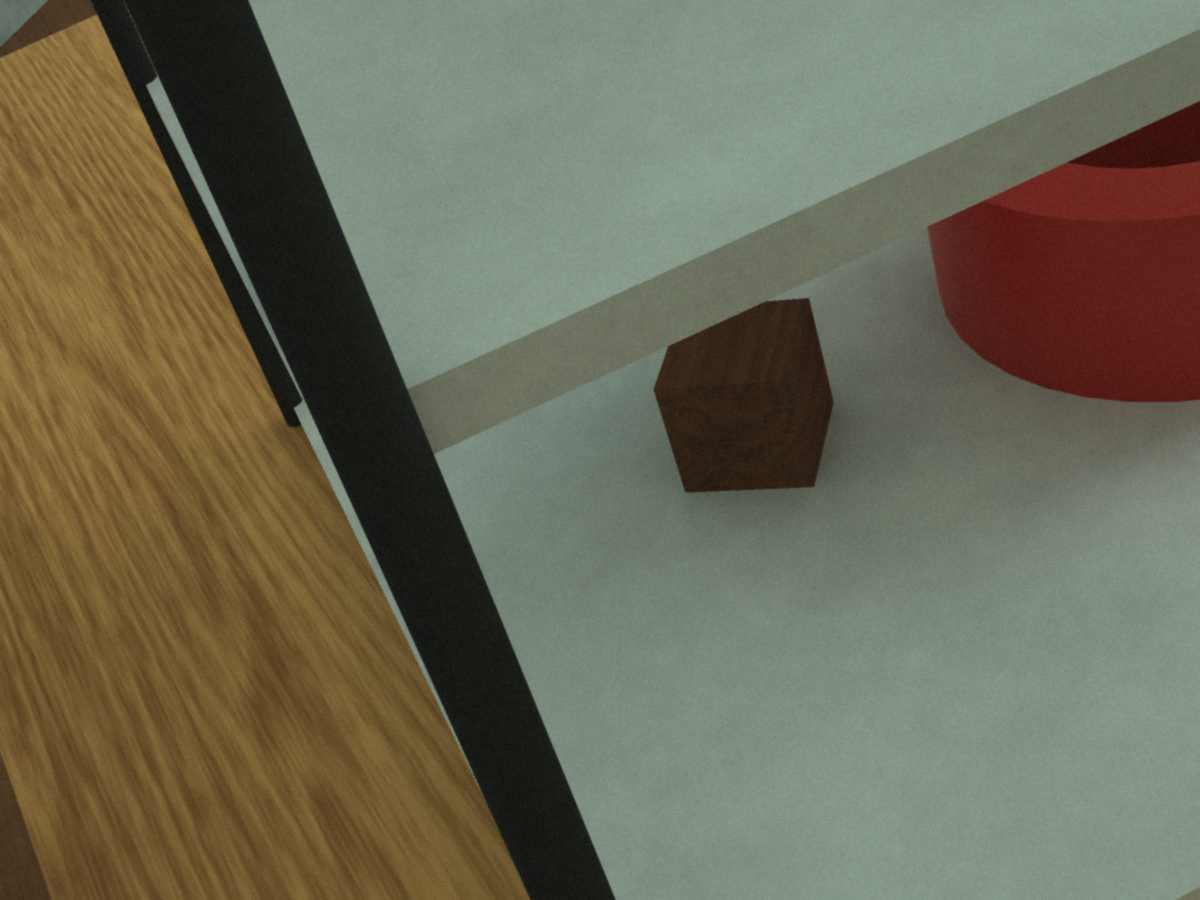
**Question:** What's the camera depth reading for the cube @ (x=748, y=400) (mm)? Number only.
**Answer:** 411

**Question:** Estimate the distance from the camera to pixel (x=65, y=15). [mm] Number only.
**Answer:** 3484

**Question:** For this image, determine the depth of pixel (x=925, y=531). [mm] Number only.
**Answer:** 402

**Question:** Distance, the cube @ (x=748, y=400) to pixel (x=925, y=531) (mm)? Number only.
**Answer:** 47

**Question:** From the camera, how far is pixel (x=906, y=349) (mm)? Number only.
**Answer:** 453

**Question:** Which has the lower depth value, pixel (x=352, y=518) or pixel (x=232, y=21)?
**Answer:** pixel (x=232, y=21)

**Question:** Tell me how far into the scene pixel (x=281, y=378) sits, measured from the camera. [mm] Number only.
**Answer:** 787

**Question:** what depth is pixel (x=993, y=678) at
[mm] Number only.
**Answer:** 365

